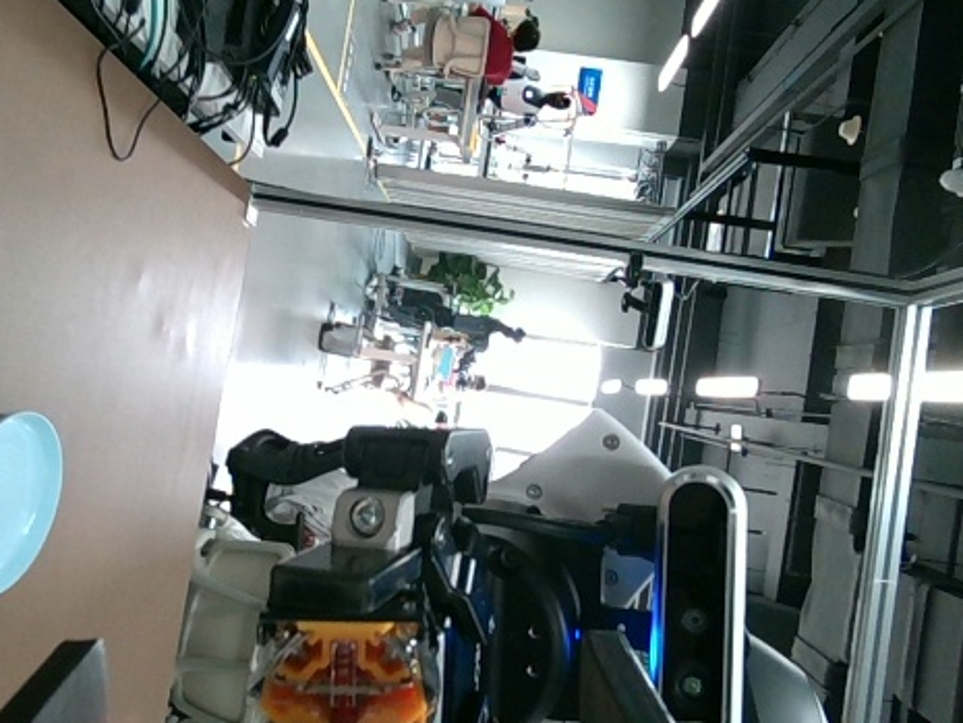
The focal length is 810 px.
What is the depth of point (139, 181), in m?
1.014
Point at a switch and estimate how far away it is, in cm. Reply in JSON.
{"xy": [355, 692], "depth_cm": 20.8}
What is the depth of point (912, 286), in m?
1.269
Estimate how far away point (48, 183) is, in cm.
81.2
